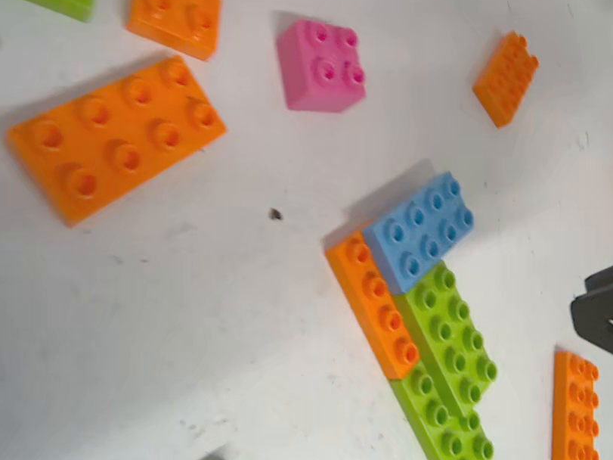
(1) From the camera's view, which side of the pink brick @ column 320, row 67 should I push, left or right, to slide it toward the orange brick @ column 109, row 140?
Solution: right
(2) If you swept your eyes up from the bottom edge of the picture, which of the pink brick @ column 320, row 67 or the orange brick @ column 109, row 140 would you come to first?
Solution: the orange brick
(3) If someone looked at this image through the back of the sheet, on which side of the orange brick @ column 109, row 140 would they see the pink brick @ column 320, row 67, right or left?
Solution: left
(4) In pixel coordinates with the origin at the top-left and y increasing downward, which has the larger y value: the orange brick @ column 109, row 140 or the pink brick @ column 320, row 67?
Solution: the orange brick
